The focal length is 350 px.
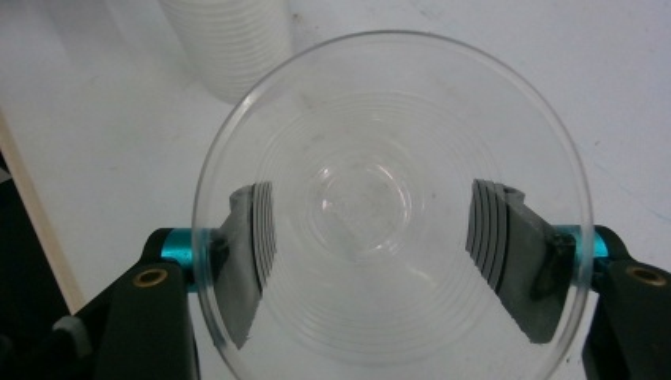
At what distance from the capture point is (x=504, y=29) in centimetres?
26.0

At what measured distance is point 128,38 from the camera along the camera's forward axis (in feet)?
0.84

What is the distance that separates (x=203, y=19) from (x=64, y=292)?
16.7cm

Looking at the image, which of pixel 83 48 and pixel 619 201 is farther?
pixel 83 48

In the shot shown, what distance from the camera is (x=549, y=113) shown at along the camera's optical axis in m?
0.23

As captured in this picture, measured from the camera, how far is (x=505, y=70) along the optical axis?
24.1 centimetres

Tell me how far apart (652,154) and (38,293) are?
1.266 ft

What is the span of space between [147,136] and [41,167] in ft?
0.22

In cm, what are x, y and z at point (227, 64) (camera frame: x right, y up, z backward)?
(-6.3, 7.3, -19.9)

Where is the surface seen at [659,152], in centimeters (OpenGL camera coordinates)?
(21.2, 2.4, -22.3)

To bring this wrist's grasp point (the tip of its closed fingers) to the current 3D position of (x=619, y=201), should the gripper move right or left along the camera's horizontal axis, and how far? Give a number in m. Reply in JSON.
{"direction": "right", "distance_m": 0.167}

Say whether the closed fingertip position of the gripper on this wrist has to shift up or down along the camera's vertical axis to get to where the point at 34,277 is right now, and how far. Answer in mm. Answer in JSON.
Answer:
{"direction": "down", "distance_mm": 44}

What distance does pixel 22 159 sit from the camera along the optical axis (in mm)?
219

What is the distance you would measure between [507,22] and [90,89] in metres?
0.31

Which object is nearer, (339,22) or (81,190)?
(81,190)

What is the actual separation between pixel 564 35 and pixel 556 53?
0.02 metres

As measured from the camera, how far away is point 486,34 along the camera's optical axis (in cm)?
25.8

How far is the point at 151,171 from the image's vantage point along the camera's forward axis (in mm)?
216

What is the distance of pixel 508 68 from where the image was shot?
242mm

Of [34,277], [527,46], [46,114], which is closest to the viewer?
[34,277]

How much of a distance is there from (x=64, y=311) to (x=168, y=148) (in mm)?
109

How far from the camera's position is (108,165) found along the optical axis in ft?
0.71

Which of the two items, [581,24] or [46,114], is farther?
[581,24]

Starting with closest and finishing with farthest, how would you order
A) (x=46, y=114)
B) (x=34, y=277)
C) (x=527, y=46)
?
(x=34, y=277) < (x=46, y=114) < (x=527, y=46)

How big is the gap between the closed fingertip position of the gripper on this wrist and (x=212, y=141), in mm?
146

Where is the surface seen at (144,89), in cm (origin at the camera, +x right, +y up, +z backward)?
(-13.2, 7.0, -23.8)

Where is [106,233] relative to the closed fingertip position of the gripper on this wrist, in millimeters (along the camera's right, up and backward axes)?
(-143, -19, -89)
